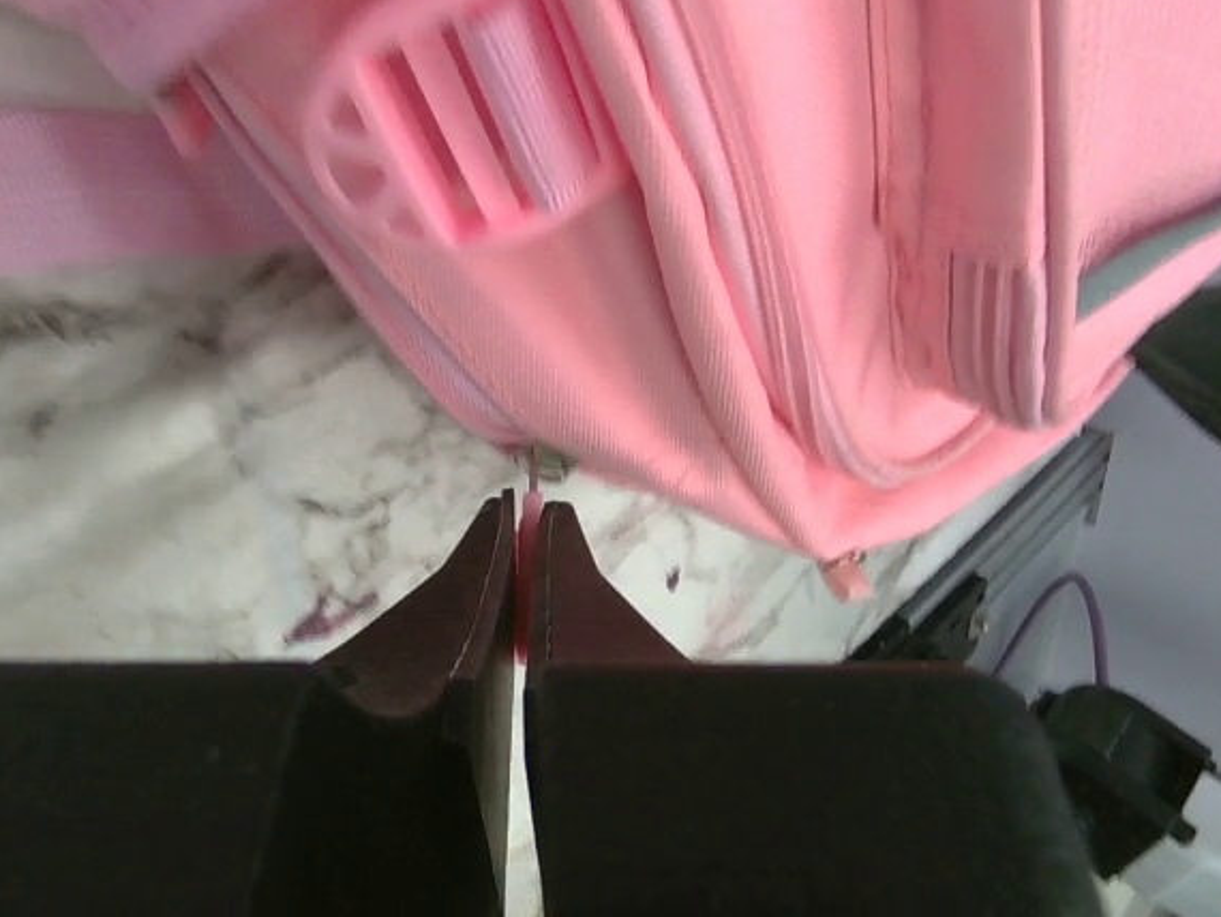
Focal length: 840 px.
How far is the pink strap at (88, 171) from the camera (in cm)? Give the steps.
Real size ≈ 2.7 cm
Edges: (88, 112), (88, 262)
Size in pixels = 262 − 112 = 150 px
Depth = focal length × real size ÷ size in pixels = 840 × 2.7 ÷ 150 = 15.1 cm
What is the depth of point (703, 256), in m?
0.11
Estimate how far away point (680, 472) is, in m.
0.14
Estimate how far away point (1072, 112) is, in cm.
11.9
